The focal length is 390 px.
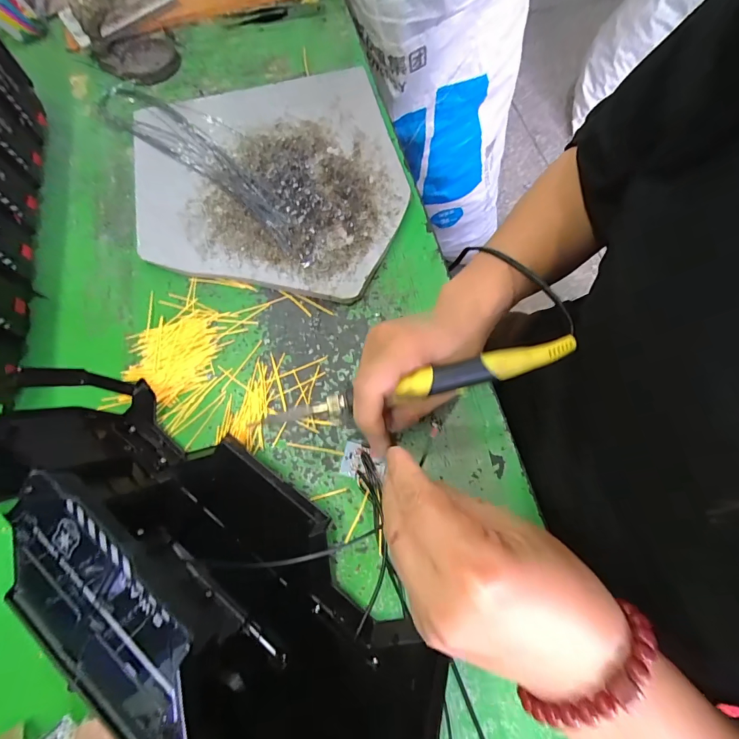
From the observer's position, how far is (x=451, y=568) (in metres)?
0.148

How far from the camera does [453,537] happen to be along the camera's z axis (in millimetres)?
152

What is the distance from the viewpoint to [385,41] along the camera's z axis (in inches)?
20.12

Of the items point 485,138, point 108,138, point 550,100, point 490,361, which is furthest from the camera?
point 550,100

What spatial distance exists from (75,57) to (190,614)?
649 millimetres

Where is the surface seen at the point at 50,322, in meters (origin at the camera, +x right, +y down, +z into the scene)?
(-0.288, -0.043, 0.350)

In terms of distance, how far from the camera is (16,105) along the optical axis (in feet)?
1.244

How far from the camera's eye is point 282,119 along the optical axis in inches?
15.86

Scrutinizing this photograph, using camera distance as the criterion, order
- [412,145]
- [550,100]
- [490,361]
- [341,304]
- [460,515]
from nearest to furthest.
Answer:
[460,515], [490,361], [341,304], [412,145], [550,100]

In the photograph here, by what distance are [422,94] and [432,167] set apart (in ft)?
0.516

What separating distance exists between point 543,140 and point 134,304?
1.477 m

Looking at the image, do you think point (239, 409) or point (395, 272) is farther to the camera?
point (395, 272)

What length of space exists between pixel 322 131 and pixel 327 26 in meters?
0.192

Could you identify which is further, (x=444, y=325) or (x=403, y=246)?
(x=403, y=246)

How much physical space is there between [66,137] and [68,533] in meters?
0.470

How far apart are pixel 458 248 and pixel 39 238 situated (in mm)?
908

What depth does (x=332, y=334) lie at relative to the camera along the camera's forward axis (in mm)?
329

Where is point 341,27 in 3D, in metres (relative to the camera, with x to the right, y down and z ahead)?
(-0.033, -0.414, 0.469)

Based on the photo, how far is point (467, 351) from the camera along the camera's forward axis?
0.845 ft

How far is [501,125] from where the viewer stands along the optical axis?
74.9cm

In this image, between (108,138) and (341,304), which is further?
(108,138)

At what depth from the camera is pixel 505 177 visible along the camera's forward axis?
1.282 metres

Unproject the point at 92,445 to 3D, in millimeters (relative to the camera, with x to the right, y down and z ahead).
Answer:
(-176, 49, 246)
